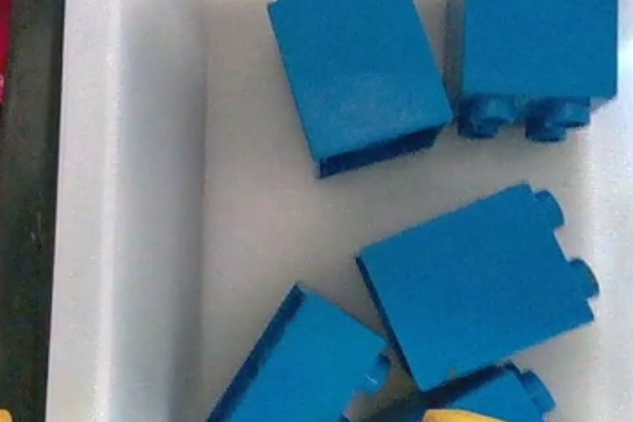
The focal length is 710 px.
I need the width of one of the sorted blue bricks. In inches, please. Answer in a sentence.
The true width of one of the sorted blue bricks is 1.5 inches.
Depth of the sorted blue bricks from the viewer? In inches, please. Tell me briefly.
The depth of the sorted blue bricks is 5.7 inches.
